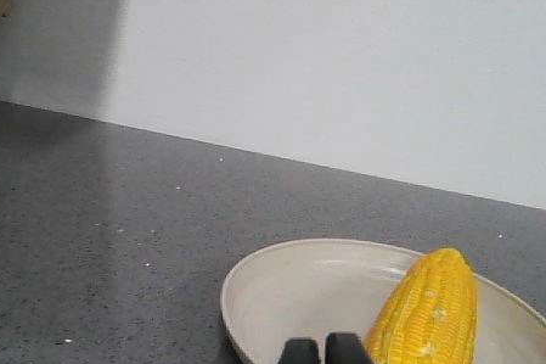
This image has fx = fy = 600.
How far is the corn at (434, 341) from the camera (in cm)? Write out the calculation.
Real size ≈ 5.7 cm
Edge pixels: (370, 330), (475, 348)
Size in the image = √((475 - 370)² + (348 - 330)²) = 107 px
Depth = focal length × real size / size in the image = 600 × 5.7 / 107 = 32.0 cm
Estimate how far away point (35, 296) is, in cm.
35.3
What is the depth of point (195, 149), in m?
0.665
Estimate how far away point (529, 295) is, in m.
0.485
